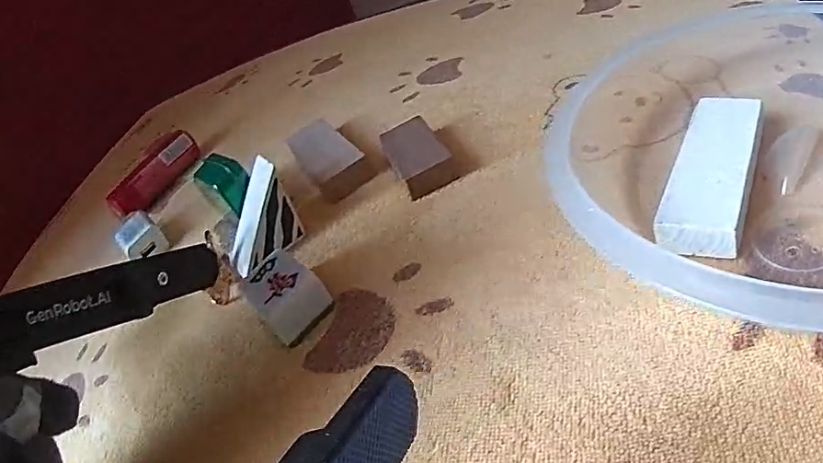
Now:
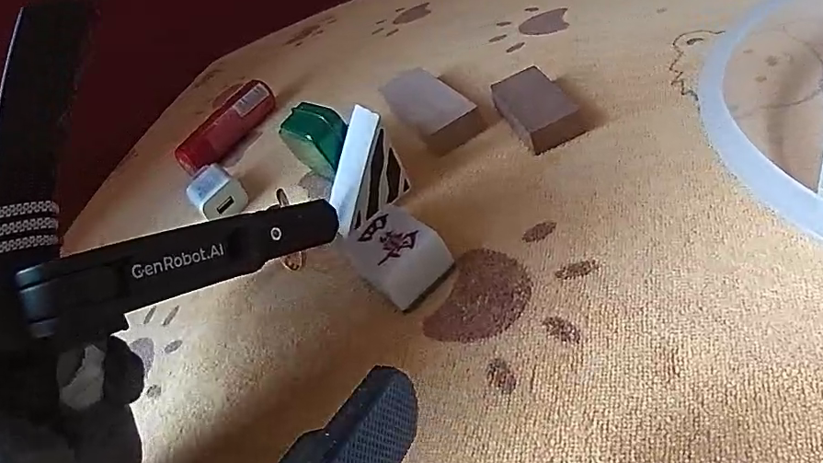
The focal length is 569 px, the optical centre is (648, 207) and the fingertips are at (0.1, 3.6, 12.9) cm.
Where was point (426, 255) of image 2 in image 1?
[306, 295]
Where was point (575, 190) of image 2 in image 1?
[442, 232]
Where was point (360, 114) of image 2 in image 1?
[260, 164]
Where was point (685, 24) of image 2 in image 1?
[567, 69]
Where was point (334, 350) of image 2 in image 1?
[232, 382]
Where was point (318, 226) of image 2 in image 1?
[202, 270]
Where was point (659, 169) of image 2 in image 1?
[518, 211]
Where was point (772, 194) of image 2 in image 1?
[597, 233]
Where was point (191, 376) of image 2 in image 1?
[114, 407]
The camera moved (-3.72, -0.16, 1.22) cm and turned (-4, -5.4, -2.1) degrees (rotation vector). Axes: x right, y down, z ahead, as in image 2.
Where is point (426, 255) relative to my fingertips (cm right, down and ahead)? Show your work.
In image 1: (306, 295)
Lens distortion: too large to triangulate
Depth by eye ≈ 19.8 cm
Right of the camera ≈ -8.2 cm
Down from the camera ≈ 1.8 cm
Offset = (right, down, depth) - fingertips = (-8.2, 1.8, 19.8) - (0.1, 3.6, 12.9) = (-8.3, -1.8, 6.9) cm
Would closing now pinch that exact spot? no
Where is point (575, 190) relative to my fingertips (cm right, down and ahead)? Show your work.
In image 1: (442, 232)
Lens distortion: too large to triangulate
Depth by eye ≈ 23.5 cm
Right of the camera = (x - centre x) · depth / focal length = (575 - 648) · 23.5 / 569 = -3.0 cm
Down from the camera = (y - centre y) · depth / focal length = (190 - 207) · 23.5 / 569 = -0.7 cm
Offset = (right, down, depth) - fingertips = (-3.0, -0.7, 23.5) - (0.1, 3.6, 12.9) = (-3.1, -4.3, 10.6) cm
Would closing now pinch that exact spot? no
